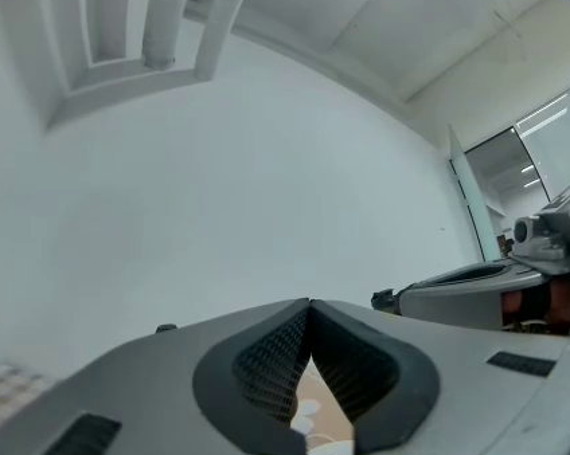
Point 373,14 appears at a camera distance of 4 ft.
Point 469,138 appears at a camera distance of 6 ft.
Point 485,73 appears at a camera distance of 4 ft.
